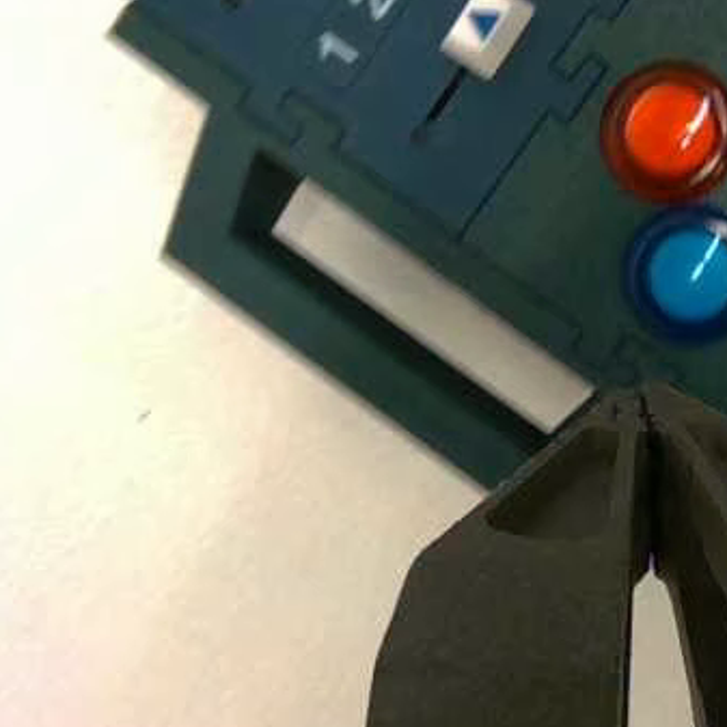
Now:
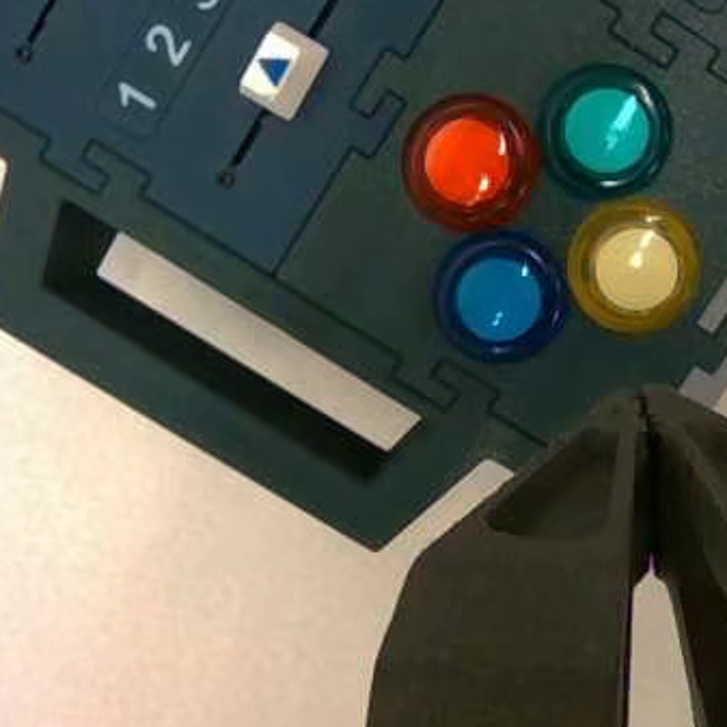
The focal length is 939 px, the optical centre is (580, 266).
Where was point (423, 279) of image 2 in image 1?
[612, 250]
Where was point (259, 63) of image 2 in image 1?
[468, 18]
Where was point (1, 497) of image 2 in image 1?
[150, 453]
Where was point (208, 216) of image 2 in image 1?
[399, 173]
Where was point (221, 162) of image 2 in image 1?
[416, 118]
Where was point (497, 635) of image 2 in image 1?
on the gripper
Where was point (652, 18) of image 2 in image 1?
out of view
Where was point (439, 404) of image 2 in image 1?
[618, 382]
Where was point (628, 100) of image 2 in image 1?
out of view
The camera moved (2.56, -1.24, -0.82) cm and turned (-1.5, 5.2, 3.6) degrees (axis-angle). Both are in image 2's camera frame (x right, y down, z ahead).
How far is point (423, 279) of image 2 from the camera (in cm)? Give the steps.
Match in image 1: (612, 250)
Lens distortion: small
Corrected for the turn = (612, 250) rotated by (1.5, -5.2, -3.6) degrees = (525, 226)
Shift in x = 525 - 423 = 102 px
Pixels from centre = 525 - 580 = -55 px
Depth = (focal length * move right - pixels from centre * move ahead) / shift = (939 * 2.56 - (-55) * (-0.82)) / 102 = (2403.84 - 45.1) / 102 = 2358.74 / 102 = 23.1 cm
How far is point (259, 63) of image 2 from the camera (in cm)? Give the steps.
Match in image 1: (468, 18)
Lens distortion: small
Corrected for the turn = (468, 18) rotated by (1.5, -5.2, -3.6) degrees = (363, -2)
Shift in x = 363 - 259 = 104 px
Pixels from centre = 363 - 580 = -217 px
Depth = (focal length * move right - pixels from centre * move ahead) / shift = (939 * 2.56 - (-217) * (-0.82)) / 104 = (2403.84 - 177.94) / 104 = 2225.9 / 104 = 21.4 cm
